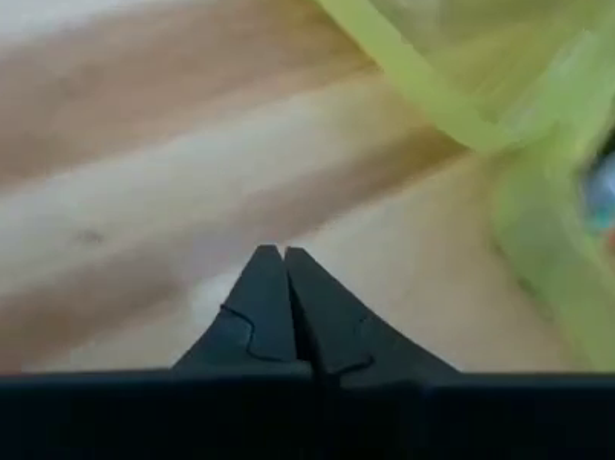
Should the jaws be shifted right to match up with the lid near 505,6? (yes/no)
yes
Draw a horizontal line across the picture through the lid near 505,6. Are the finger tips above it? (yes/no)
no
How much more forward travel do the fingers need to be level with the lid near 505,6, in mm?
172 millimetres
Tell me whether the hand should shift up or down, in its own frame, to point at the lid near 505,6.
up
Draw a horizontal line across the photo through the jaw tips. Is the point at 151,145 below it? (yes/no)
no
